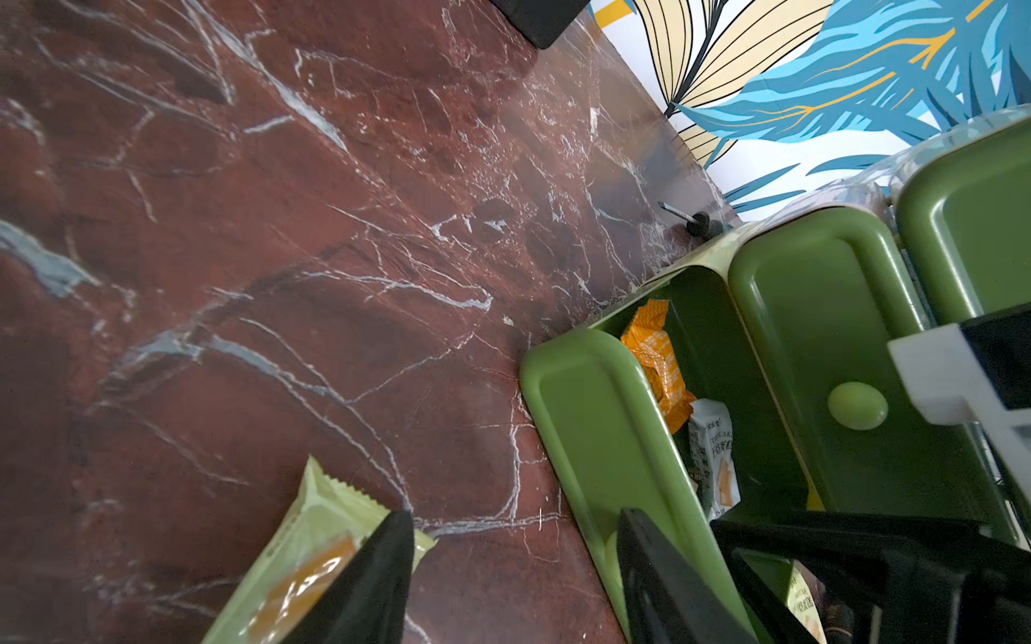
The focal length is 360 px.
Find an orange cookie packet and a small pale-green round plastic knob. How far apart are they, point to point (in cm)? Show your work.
Orange cookie packet: pixel (646, 338), depth ≈ 24.3 cm
Small pale-green round plastic knob: pixel (857, 405), depth ≈ 19.7 cm
Gap in the image plane ≈ 10.4 cm
Depth gap = 24.3 − 19.7 = 4.6 cm
Distance = √(gap in the image plane² + depth gap²) = √(10.4² + 4.6²) = 11.4 cm
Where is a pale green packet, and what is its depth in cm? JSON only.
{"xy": [331, 511], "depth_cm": 11.2}
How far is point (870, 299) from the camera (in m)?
0.19
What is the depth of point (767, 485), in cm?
29.8
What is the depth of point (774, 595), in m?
0.15
